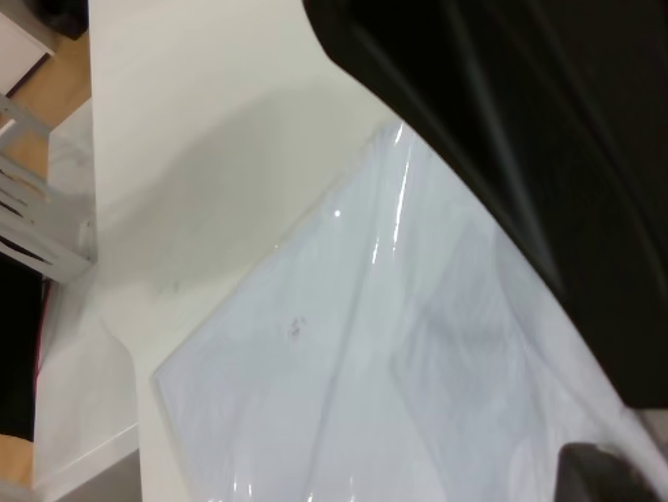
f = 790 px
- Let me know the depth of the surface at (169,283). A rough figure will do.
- 43 cm
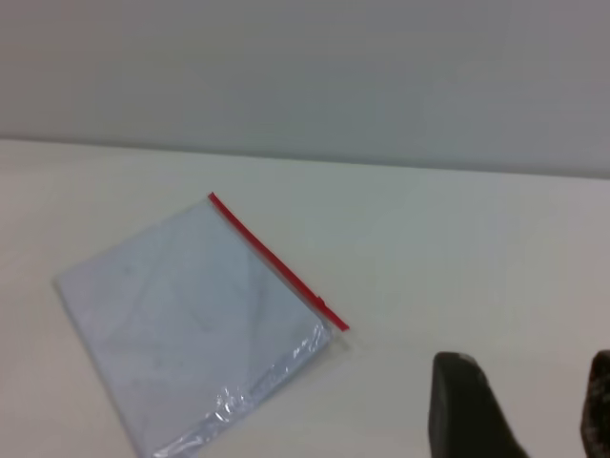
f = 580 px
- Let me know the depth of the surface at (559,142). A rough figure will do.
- 68 cm
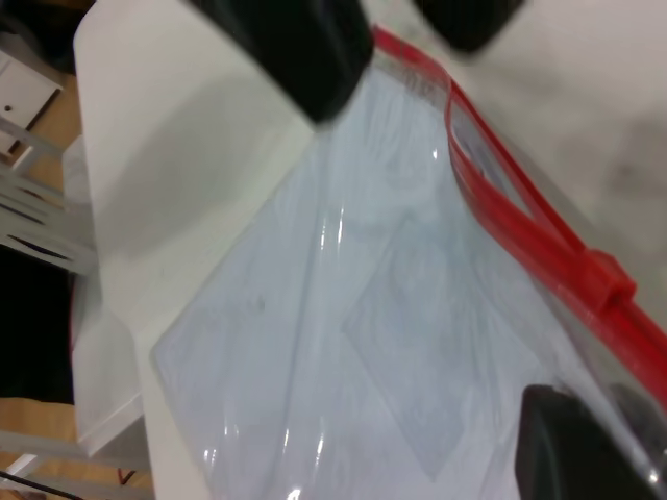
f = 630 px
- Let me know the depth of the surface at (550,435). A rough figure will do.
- 10 cm
